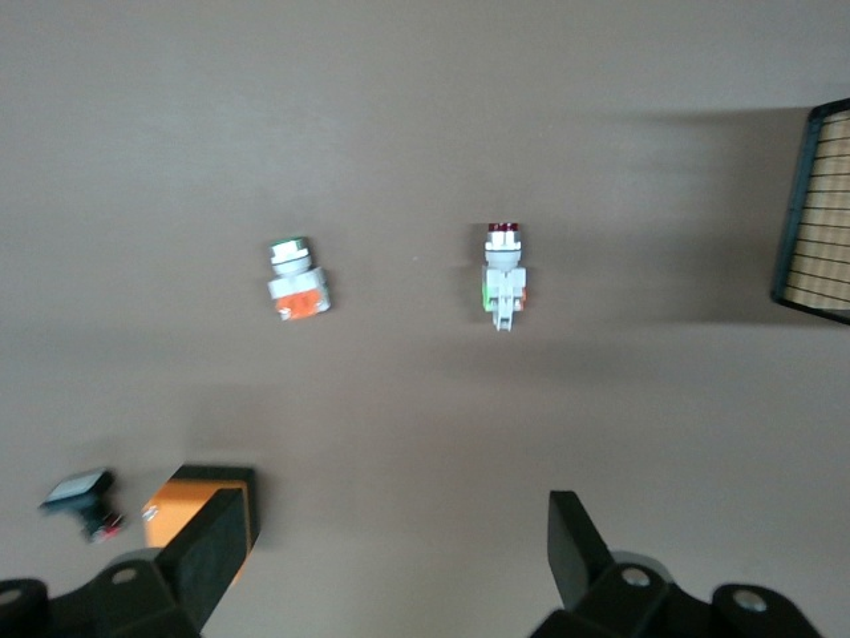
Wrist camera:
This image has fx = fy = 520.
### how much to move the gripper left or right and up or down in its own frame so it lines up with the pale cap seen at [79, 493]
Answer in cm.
left by 30.2 cm and down by 11.3 cm

